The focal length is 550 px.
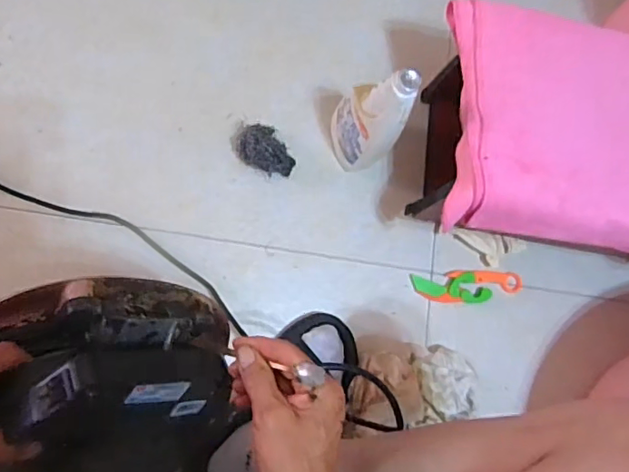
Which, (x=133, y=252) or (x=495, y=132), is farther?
(x=133, y=252)

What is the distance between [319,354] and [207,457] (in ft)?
0.612

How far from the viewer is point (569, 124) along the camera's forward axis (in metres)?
0.673

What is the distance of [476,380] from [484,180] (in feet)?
1.002

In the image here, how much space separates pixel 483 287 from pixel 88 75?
2.092ft

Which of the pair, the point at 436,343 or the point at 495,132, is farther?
the point at 436,343

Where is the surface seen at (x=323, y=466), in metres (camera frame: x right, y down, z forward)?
(0.005, 0.162, 0.386)

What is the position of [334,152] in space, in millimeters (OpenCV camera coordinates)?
(26, -118, 786)

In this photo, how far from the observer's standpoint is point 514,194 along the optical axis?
2.070ft

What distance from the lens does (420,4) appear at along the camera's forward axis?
883 mm

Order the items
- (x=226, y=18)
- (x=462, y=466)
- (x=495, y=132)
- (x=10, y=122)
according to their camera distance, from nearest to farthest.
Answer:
1. (x=462, y=466)
2. (x=495, y=132)
3. (x=10, y=122)
4. (x=226, y=18)

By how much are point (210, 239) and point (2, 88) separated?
35.8 centimetres

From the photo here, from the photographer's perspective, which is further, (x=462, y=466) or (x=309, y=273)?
(x=309, y=273)

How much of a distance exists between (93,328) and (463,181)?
1.402ft

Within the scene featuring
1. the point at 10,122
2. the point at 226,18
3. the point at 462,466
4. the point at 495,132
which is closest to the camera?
the point at 462,466

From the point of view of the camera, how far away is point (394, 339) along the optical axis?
0.775 m

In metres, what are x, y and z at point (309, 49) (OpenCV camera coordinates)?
(-0.011, -0.284, 0.838)

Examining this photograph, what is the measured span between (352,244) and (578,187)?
0.286m

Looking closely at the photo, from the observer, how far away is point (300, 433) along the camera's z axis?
392 millimetres

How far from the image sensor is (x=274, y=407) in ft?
1.307

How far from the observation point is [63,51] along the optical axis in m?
0.745

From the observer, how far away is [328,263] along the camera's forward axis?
0.777m

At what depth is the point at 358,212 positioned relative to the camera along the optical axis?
2.606ft
